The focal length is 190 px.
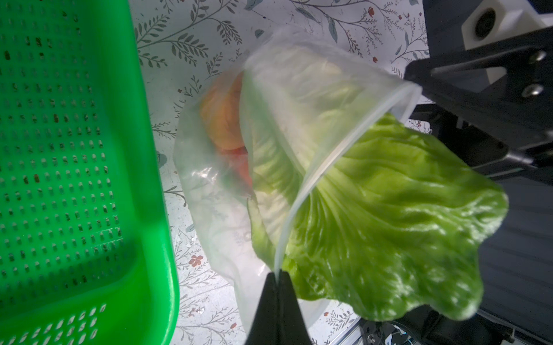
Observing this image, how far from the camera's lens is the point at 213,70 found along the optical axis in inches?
9.01

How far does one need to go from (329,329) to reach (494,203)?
0.34m

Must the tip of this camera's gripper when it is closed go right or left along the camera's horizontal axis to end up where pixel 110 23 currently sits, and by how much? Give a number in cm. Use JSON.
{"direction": "left", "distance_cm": 9.7}

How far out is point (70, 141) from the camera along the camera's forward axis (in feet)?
0.57

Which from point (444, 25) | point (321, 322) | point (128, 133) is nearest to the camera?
point (128, 133)

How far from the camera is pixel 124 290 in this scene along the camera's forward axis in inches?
7.47

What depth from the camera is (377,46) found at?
1.137 ft

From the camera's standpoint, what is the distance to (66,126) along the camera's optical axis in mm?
173

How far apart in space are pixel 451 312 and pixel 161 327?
0.17m

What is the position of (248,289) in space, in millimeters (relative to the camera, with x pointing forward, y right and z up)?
(256, -36, -144)

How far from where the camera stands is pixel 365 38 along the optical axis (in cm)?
33.4

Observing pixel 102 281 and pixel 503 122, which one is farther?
pixel 102 281

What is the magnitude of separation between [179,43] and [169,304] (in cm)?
23.4

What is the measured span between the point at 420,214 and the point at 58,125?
274 millimetres

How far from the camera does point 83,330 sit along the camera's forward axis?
0.16 meters

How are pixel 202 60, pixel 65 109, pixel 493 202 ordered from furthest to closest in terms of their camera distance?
pixel 202 60 > pixel 65 109 > pixel 493 202

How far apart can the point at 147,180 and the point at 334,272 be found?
0.404 feet

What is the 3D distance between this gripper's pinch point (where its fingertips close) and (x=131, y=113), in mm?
126

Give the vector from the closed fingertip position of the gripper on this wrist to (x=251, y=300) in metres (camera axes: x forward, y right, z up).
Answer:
(0.165, -0.032, -0.109)

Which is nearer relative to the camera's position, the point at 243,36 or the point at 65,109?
the point at 65,109

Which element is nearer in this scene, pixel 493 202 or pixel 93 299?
pixel 493 202

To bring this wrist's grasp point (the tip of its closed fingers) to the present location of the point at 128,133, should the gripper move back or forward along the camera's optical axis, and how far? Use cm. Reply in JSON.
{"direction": "forward", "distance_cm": 2.8}

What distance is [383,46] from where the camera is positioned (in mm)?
354

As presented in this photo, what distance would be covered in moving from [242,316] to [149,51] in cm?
31.3

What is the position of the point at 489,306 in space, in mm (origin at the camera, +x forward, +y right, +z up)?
(543, 598, -350)

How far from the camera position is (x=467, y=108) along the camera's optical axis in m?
0.11

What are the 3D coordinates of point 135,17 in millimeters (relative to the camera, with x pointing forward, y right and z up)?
(194, -142, 146)
